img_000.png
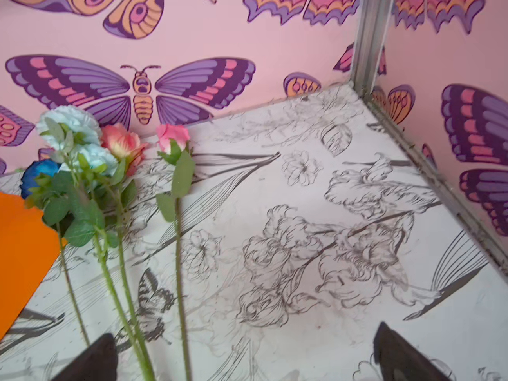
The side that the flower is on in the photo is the left.
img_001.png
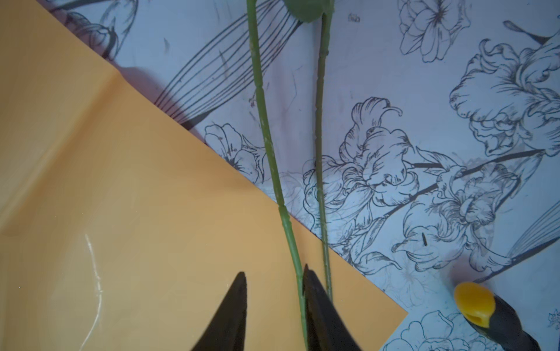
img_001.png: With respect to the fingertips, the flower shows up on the right side of the frame.
